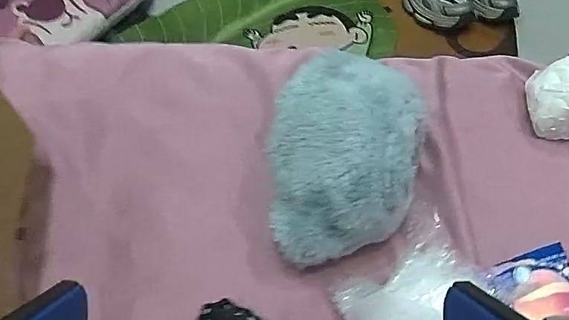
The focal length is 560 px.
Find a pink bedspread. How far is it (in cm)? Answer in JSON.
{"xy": [163, 142], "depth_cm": 32.1}
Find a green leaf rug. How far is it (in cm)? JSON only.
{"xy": [274, 16], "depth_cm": 105.7}
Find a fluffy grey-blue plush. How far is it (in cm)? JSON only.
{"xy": [345, 157], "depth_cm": 23.4}
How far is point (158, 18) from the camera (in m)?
1.06
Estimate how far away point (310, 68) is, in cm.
26.0
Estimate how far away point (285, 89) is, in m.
0.26
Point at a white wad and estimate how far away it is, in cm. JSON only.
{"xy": [561, 97], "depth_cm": 29.0}
